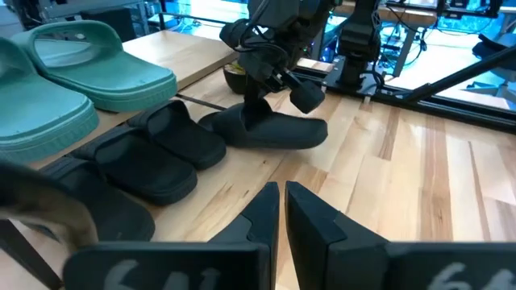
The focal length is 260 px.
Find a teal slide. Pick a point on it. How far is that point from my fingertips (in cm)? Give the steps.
Where the fingertips would meet: at (283, 193), depth ~ 11.0 cm
Teal slide: at (89, 64), depth ~ 32.0 cm
Ahead = object depth - fingertip depth = 32.0 - 11.0 = 21.0 cm
Right of the fingertips ~ -22.1 cm
Down from the fingertips ~ -12.1 cm
Total distance = sqrt(ahead**2 + right**2 + down**2) = sqrt(21.0**2 + (-22.1)**2 + (-12.1)**2) = 32.8 cm
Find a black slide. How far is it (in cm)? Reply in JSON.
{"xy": [142, 168], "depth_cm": 38.5}
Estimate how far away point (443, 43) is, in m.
3.017
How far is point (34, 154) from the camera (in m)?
0.202
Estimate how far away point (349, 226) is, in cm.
6.6
